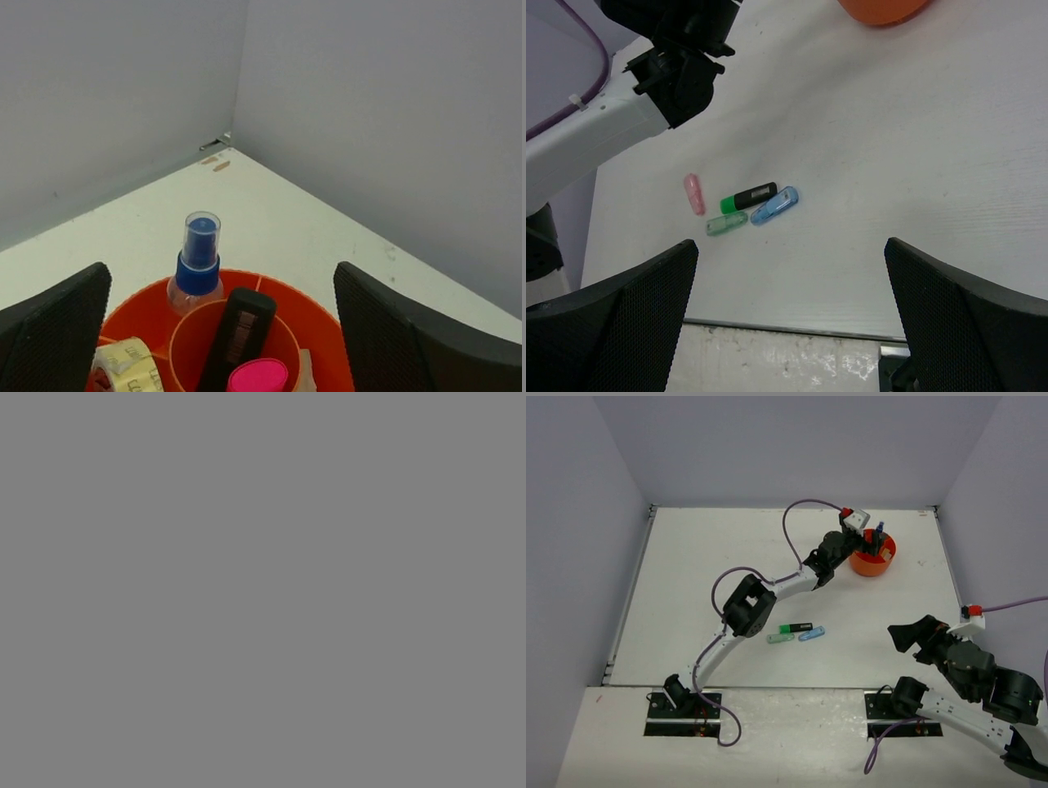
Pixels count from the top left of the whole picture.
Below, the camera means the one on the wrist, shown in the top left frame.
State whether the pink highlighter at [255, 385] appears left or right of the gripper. right
